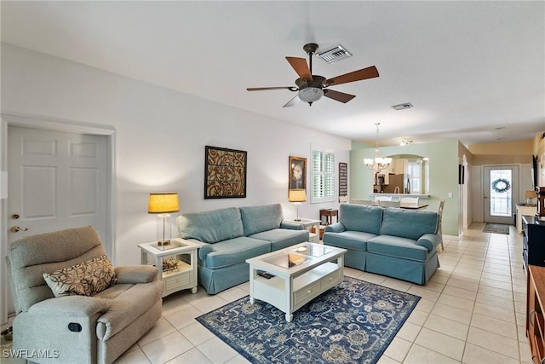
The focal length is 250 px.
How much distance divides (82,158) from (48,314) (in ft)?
6.19

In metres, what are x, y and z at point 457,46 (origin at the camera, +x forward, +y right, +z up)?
(2.46, 1.84, 1.35)

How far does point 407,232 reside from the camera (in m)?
4.00

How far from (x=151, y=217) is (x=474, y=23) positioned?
4.14 meters

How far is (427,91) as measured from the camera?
3670mm

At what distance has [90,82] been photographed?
298 cm

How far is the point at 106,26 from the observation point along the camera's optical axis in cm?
219

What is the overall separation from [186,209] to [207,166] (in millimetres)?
767

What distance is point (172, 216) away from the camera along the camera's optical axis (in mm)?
3771

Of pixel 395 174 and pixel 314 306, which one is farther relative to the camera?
pixel 395 174

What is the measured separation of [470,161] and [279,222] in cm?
806

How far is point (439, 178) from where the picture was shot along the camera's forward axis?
6.41 metres

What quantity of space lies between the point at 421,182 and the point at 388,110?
15.8 feet

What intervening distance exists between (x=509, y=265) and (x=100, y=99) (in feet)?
22.1

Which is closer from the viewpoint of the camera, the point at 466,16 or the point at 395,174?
the point at 466,16

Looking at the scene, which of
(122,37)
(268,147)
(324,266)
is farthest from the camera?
(268,147)

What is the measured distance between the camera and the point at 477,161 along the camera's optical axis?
9086mm

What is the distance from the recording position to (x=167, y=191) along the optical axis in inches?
144

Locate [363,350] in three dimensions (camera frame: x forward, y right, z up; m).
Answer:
(2.11, 0.77, -1.44)

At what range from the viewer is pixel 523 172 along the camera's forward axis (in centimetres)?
829

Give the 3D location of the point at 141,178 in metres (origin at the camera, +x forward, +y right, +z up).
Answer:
(3.41, -1.80, 0.05)

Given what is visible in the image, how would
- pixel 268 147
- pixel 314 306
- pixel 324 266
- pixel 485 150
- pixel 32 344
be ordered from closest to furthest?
pixel 32 344
pixel 314 306
pixel 324 266
pixel 268 147
pixel 485 150

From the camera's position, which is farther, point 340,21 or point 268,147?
point 268,147
